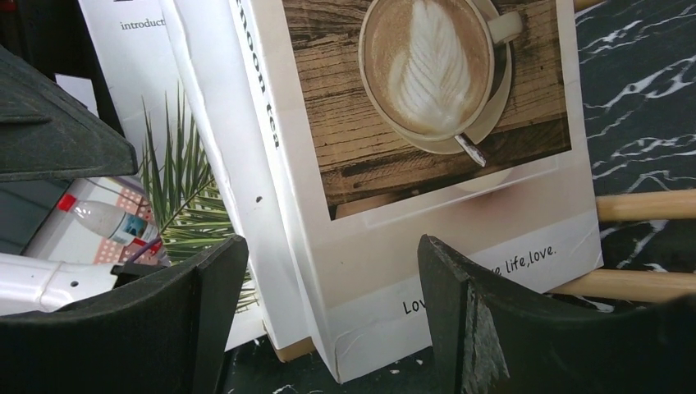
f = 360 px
[request] State whether the white book at pixel (380, 185) appears left or right of the gripper. Answer in JSON.
[reply] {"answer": "right"}
[request] fingertips to the white book at pixel (380, 185), forward component along the gripper's axis only, in metres? Answer in JSON.
[reply] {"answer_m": 0.020}
